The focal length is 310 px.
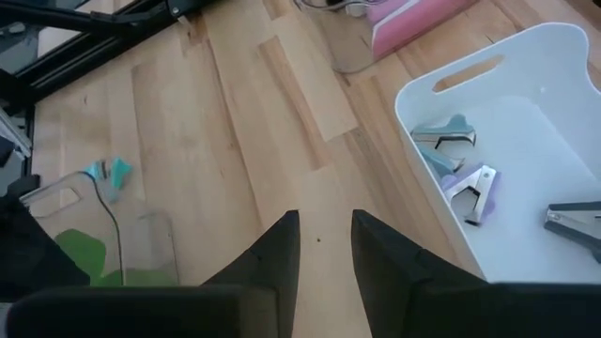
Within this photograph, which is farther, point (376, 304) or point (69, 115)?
point (69, 115)

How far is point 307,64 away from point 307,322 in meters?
0.29

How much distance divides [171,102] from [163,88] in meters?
0.03

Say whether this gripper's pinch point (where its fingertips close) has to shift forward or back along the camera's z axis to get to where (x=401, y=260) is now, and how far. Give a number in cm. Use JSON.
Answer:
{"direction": "back", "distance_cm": 4.1}

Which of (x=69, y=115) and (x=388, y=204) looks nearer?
(x=388, y=204)

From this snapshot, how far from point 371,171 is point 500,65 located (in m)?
0.14

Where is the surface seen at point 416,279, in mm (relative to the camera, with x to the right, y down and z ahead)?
(24, 22, 61)

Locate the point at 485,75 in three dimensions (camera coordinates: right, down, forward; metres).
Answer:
(0.158, -0.080, 0.254)

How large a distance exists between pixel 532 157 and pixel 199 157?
34.4 cm

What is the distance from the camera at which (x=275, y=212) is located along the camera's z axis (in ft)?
1.05

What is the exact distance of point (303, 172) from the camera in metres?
0.33

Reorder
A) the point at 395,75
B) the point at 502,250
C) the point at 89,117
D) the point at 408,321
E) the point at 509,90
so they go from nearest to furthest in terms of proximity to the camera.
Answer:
the point at 408,321 → the point at 502,250 → the point at 509,90 → the point at 395,75 → the point at 89,117

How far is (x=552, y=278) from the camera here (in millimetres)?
230

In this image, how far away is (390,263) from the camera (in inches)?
2.78

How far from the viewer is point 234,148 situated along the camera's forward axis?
36.4 cm

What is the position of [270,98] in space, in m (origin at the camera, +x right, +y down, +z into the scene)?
(-0.033, -0.089, 0.373)

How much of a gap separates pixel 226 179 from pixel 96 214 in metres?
0.19

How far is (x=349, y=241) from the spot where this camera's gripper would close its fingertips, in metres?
0.19

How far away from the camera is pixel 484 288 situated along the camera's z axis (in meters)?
0.04

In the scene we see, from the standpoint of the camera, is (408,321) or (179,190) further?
(179,190)

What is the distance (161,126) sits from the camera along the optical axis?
413 millimetres

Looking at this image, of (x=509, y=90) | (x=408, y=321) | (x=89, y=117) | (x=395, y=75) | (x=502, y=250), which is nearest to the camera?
(x=408, y=321)

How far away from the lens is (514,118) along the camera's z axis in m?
0.28

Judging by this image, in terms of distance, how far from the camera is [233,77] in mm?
404

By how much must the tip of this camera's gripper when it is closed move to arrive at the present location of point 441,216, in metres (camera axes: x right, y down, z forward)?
(0.112, 0.020, 0.148)

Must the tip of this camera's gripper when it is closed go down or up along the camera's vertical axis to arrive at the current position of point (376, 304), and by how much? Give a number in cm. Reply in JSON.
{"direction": "down", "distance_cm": 1.7}

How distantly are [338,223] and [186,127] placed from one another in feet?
0.78
